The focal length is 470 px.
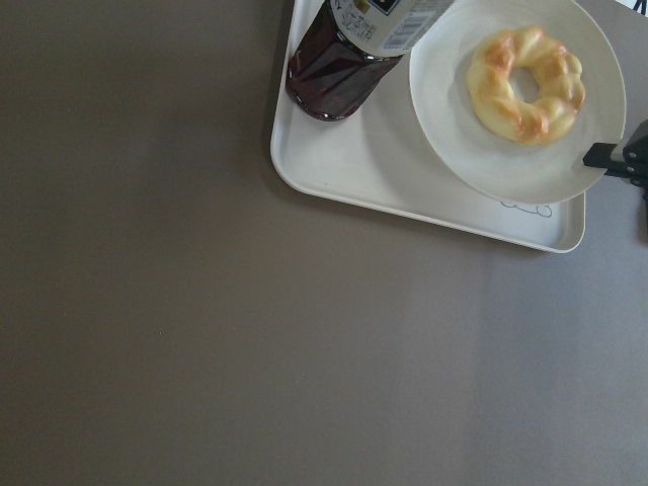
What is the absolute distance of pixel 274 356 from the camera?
1.106 ft

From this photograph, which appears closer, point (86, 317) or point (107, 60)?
point (86, 317)

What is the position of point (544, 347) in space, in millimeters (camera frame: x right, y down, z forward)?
(195, 91, 419)

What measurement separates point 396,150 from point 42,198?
0.875 feet

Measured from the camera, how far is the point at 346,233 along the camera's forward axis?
0.373 m

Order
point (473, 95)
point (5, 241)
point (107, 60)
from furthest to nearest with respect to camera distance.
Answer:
point (473, 95), point (107, 60), point (5, 241)

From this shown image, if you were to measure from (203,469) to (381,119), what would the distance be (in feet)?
0.978

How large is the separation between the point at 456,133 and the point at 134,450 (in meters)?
0.337

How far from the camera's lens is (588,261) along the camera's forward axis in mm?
454

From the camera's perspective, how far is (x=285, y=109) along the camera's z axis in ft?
1.200

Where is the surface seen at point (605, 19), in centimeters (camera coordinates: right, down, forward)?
(31.5, -25.3, 52.3)

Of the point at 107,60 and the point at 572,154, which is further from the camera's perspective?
the point at 572,154

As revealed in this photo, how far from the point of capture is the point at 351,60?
0.975ft

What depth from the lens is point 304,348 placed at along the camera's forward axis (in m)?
0.345

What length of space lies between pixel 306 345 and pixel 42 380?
0.170 metres

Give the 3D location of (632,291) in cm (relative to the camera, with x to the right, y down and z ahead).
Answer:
(30.6, 4.5, 46.7)

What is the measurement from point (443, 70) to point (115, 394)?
1.149 feet

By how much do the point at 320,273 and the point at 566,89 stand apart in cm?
25.9

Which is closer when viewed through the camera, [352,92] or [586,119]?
[352,92]

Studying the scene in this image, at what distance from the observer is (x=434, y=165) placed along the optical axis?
41.0 cm

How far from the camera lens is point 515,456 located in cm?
39.0

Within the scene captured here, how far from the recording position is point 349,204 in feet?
1.237

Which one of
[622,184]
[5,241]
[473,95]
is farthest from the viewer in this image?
[622,184]
